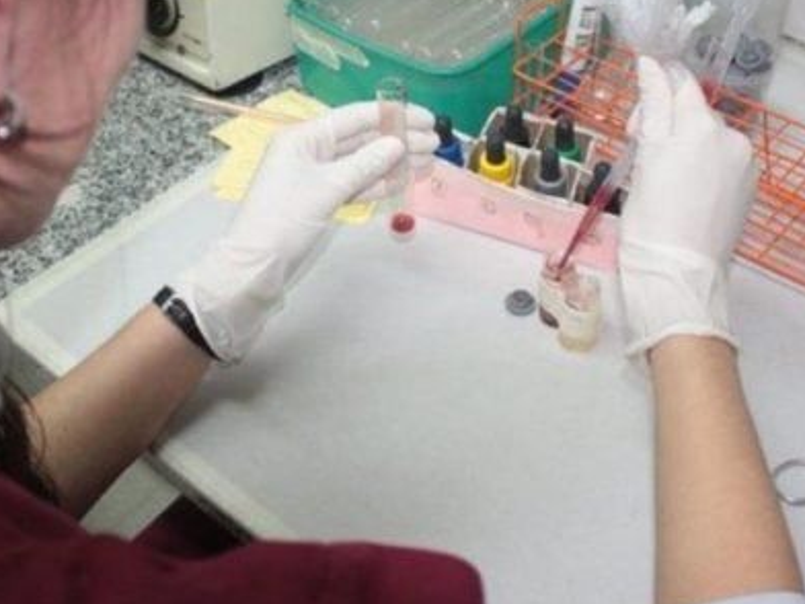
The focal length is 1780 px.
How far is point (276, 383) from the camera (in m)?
0.948
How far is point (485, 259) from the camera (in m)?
1.016
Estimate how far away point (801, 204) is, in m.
1.014
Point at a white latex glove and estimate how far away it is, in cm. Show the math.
Location: (680, 212)
Edge pixels: (674, 333), (684, 70)
Size in pixels = √((684 − 674)² + (333 − 70)²) = 263 px
Real size ≈ 13.9 cm
Distance from the camera = focal length × real size ÷ size in pixels = 1780 × 13.9 ÷ 263 = 94.1 cm
